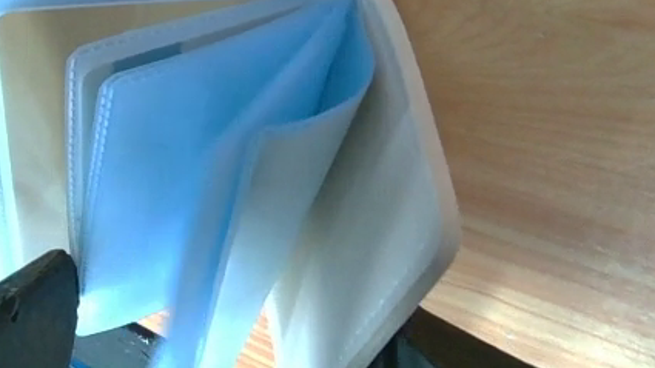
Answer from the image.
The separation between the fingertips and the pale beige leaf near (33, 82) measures 6 cm.
